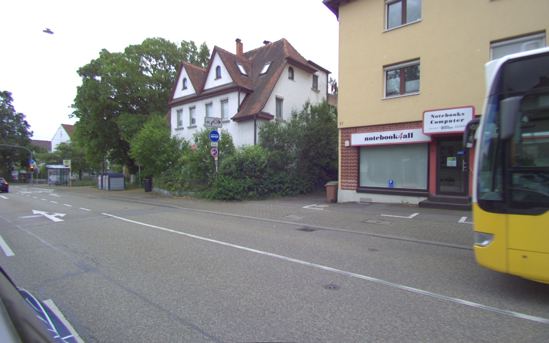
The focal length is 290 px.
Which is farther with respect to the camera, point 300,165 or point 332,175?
point 332,175

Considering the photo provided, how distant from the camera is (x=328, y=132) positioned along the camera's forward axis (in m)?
18.7

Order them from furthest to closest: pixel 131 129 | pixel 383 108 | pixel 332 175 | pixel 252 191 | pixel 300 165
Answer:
pixel 131 129
pixel 332 175
pixel 300 165
pixel 252 191
pixel 383 108

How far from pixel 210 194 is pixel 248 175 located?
2.30 meters

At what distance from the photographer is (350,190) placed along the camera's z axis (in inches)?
523

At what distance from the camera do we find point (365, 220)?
30.0ft

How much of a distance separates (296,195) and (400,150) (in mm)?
7296

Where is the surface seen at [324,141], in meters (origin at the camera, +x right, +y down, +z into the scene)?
(3.42, -1.76, 17.82)

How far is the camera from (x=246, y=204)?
14299 millimetres

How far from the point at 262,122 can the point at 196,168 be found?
4.81 metres

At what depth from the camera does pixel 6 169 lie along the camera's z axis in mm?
56006

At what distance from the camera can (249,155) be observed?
14.6m

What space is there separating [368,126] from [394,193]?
3031 millimetres

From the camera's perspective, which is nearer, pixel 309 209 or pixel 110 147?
pixel 309 209

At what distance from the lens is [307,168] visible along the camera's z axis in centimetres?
1908

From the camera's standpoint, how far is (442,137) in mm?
10833

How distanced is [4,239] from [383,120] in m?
13.1

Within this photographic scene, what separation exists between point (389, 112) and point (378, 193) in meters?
3.37

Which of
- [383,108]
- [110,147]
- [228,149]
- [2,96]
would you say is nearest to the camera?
[383,108]

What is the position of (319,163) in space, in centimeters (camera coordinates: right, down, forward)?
(333, -44, 1916)

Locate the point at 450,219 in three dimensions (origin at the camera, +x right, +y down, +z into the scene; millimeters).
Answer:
(5572, 1470, 8819)

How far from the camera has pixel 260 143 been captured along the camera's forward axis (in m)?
17.3

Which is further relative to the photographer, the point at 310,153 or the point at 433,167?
the point at 310,153
